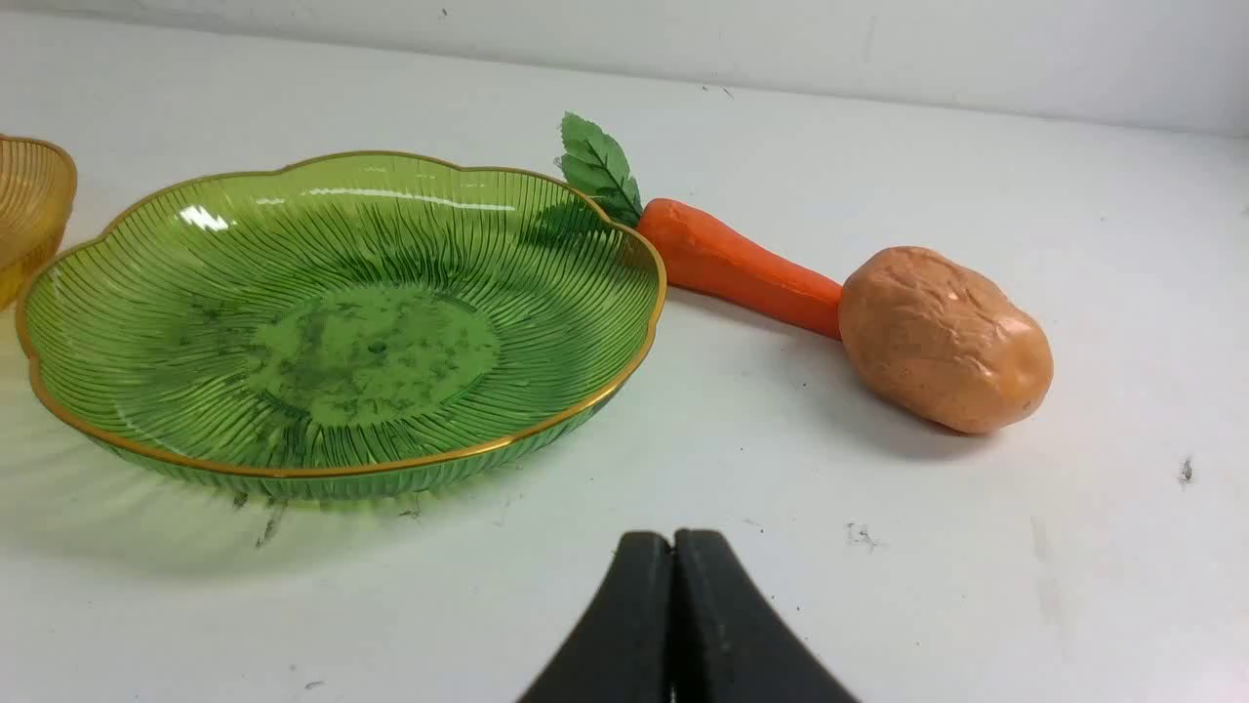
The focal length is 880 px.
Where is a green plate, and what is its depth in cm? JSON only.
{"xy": [118, 321], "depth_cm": 36.7}
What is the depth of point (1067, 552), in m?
0.334
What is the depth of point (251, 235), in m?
0.432
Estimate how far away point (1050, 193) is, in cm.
61.6
